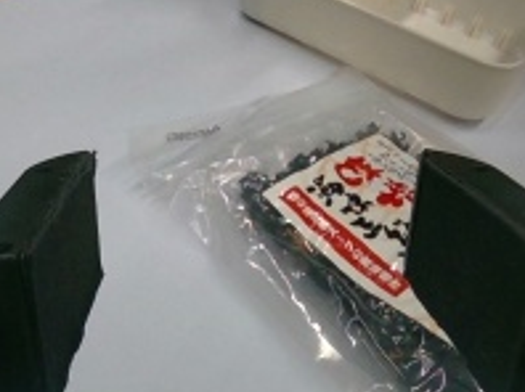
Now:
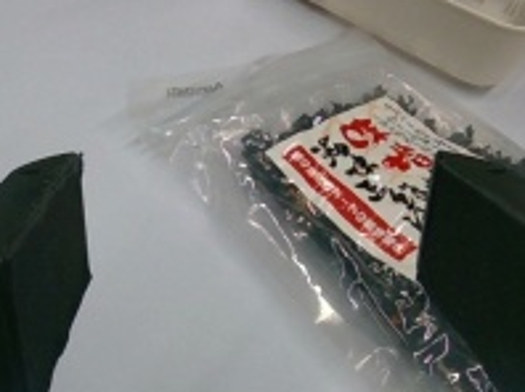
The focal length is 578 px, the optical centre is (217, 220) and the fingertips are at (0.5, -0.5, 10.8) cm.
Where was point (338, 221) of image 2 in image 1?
[335, 259]
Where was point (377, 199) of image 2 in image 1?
[372, 236]
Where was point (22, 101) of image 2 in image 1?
[27, 150]
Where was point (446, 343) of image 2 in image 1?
[443, 377]
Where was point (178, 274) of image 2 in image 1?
[181, 315]
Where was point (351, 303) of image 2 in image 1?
[349, 340]
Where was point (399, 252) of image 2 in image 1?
[395, 289]
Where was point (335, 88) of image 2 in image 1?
[329, 127]
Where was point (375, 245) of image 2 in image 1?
[371, 281]
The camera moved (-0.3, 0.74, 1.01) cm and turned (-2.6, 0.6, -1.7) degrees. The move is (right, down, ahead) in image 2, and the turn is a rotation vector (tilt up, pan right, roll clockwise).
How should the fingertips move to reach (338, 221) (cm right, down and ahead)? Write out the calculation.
Match in image 1: (335, 259)
Lens distortion: small
With the camera's turn undone = (335, 259) rotated by (2.6, -0.6, 1.7) degrees = (328, 236)
Shift in y = 236 - 221 = 15 px
Pixels from centre = 236 - 220 = 16 px
Depth = (focal length * move down - pixels from centre * move ahead) / shift = (578 * 0.74 - 16 * 1.01) / 15 = (427.72 - 16.16) / 15 = 411.56 / 15 = 27.4 cm
Right of the camera = (x - centre x) * depth / focal length = (338 - 217) * 27.4 / 578 = 5.7 cm
Down from the camera = (y - centre y) * depth / focal length = (221 - 220) * 27.4 / 578 = 0.0 cm
From the fingertips = (right, down, depth) - fingertips = (5.7, 0.0, 27.4) - (0.5, -0.5, 10.8) = (5.2, 0.5, 16.6) cm
Between the fingers? no
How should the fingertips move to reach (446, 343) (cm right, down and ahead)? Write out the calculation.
Match in image 1: (443, 377)
Lens distortion: small
With the camera's turn undone = (443, 377) rotated by (2.6, -0.6, 1.7) degrees = (429, 355)
Shift in x = 429 - 446 = -17 px
Pixels from centre = 429 - 217 = 212 px
Depth = (focal length * move right - pixels from centre * move ahead) / shift = (578 * (-0.3) - 212 * 1.01) / (-17) = (-173.4 - 214.12) / (-17) = -387.52 / (-17) = 22.8 cm
Right of the camera = (x - centre x) * depth / focal length = (446 - 217) * 22.8 / 578 = 9.0 cm
Down from the camera = (y - centre y) * depth / focal length = (343 - 220) * 22.8 / 578 = 4.9 cm
From the fingertips = (right, down, depth) - fingertips = (9.0, 4.9, 22.8) - (0.5, -0.5, 10.8) = (8.5, 5.4, 12.0) cm
Between the fingers? no
